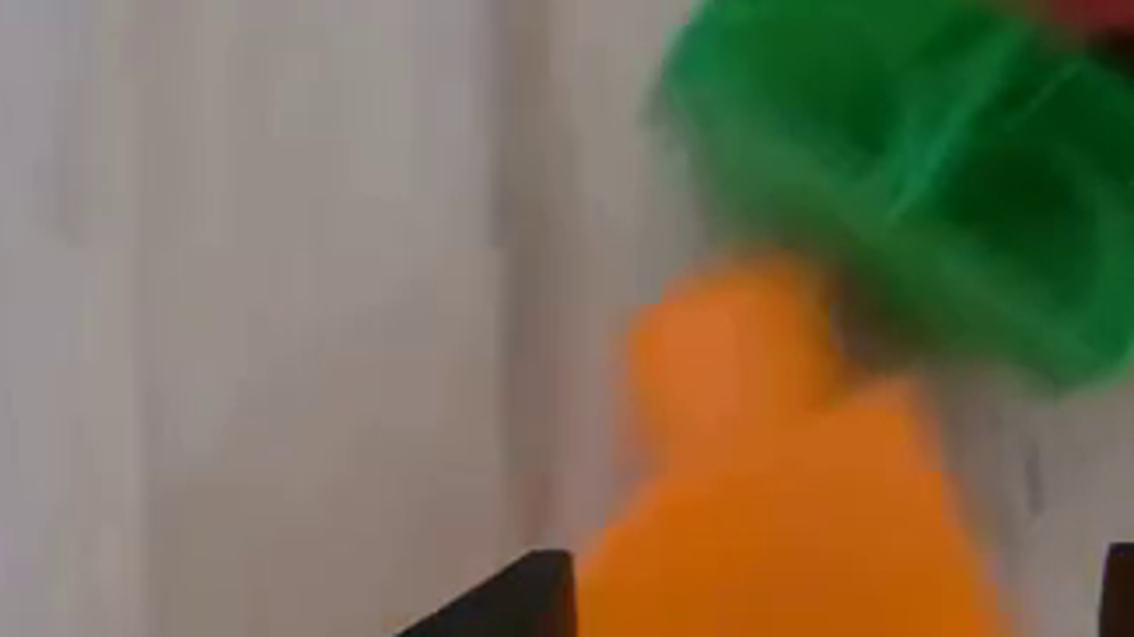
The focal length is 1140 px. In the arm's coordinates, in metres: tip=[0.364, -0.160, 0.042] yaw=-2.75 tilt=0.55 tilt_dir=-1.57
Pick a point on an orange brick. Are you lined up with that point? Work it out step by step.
Orange brick: at (771, 568)
Where the gripper would land: (812, 582)
Gap right in the picture ≈ -0.004 m
Gap up in the picture ≈ 0.002 m
Picture right, in the arm's axes = (cos(yaw), sin(yaw)) = (cos(-2.75), sin(-2.75)) = (-0.924, -0.382)
Picture up, in the arm's axes = (-sin(yaw), cos(yaw)) = (0.382, -0.924)
Move = gap right * picture right + gap up * picture up = -0.004 * (-0.924, -0.382) + 0.002 * (0.382, -0.924) = (0.004, 0.000) m
New position = tip + move = (0.364, -0.160) + (0.004, 0.000) = (0.368, -0.160) m
Length of the move = sqrt(0.004^2 + 0.000^2) = 0.004 m
Lined up (within 0.02 m)? 0.004 < 0.02, so yes
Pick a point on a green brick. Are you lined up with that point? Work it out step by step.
Green brick: at (946, 124)
Where the gripper would land: (812, 582)
Gap right in the picture ≈ 0.014 m
Gap up in the picture ≈ 0.048 m
Picture right, in the arm's axes = (cos(yaw), sin(yaw)) = (cos(-2.75), sin(-2.75)) = (-0.924, -0.382)
Picture up, in the arm's axes = (-sin(yaw), cos(yaw)) = (0.382, -0.924)
Move = gap right * picture right + gap up * picture up = 0.014 * (-0.924, -0.382) + 0.048 * (0.382, -0.924) = (0.005, -0.050) m
New position = tip + move = (0.364, -0.160) + (0.005, -0.050) = (0.369, -0.210) m
Length of the move = sqrt(0.005^2 + (-0.050)^2) = 0.050 m
Lined up (within 0.02 m)? 0.050 >= 0.02, so no
